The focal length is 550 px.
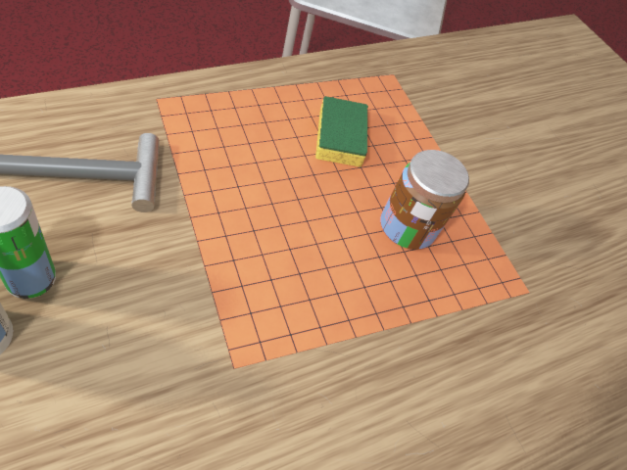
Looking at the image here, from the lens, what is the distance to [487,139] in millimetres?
873

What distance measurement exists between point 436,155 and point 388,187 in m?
0.12

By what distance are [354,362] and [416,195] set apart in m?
0.20

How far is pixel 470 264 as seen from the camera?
2.375 feet

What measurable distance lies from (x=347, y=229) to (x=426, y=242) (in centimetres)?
10.1

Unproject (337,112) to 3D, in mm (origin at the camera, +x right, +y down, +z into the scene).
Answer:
(34, -177, 796)

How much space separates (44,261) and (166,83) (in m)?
0.36

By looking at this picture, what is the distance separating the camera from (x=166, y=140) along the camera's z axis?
0.74 meters

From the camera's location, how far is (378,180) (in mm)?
776

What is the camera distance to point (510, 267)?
734mm

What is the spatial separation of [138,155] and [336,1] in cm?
107.3

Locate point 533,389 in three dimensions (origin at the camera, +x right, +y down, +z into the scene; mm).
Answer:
(249, 175, 642)

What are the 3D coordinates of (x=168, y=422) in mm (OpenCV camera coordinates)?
(-144, 186, 536)

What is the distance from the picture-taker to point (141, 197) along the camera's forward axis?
64.9 cm

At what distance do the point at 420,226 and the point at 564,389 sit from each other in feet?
0.81

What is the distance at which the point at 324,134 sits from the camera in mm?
765

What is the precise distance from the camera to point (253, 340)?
603 millimetres

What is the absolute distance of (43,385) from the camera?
1.741 ft
